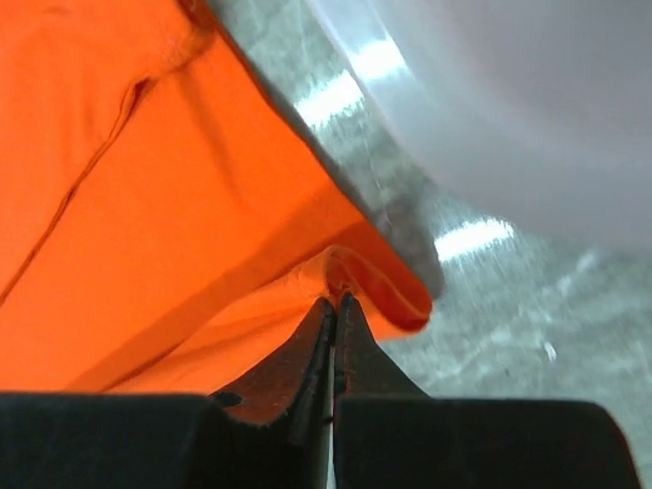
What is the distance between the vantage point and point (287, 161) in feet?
0.649

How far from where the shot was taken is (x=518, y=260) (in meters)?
0.178

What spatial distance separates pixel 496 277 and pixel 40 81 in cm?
22.1

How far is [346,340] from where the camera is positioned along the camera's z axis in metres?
0.106

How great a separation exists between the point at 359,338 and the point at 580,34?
110mm

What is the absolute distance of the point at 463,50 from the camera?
0.510ft

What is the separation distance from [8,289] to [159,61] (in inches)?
8.86

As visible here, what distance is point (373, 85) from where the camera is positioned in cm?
17.2

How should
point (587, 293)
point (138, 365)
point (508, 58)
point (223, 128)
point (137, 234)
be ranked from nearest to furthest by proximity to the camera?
point (508, 58) < point (587, 293) < point (223, 128) < point (137, 234) < point (138, 365)

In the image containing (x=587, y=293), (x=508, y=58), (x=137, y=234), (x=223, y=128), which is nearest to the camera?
(x=508, y=58)

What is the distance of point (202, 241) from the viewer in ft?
0.776

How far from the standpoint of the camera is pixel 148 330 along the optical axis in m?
0.288

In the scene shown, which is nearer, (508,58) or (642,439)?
(508,58)

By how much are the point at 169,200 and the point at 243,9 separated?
3.73 inches

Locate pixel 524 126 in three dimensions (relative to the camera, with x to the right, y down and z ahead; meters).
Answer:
(0.066, -0.039, 0.159)

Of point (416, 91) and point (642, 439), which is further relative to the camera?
point (642, 439)

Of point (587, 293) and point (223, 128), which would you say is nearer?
point (587, 293)

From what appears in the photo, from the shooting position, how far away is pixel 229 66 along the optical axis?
0.620 ft

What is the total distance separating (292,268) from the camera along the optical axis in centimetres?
21.7

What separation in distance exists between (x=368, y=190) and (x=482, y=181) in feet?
0.143

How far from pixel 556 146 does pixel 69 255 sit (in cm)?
26.0

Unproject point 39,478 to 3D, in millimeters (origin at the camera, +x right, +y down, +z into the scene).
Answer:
(-18, 15, 32)

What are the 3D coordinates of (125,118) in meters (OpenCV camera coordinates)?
(-0.087, -0.055, 0.220)
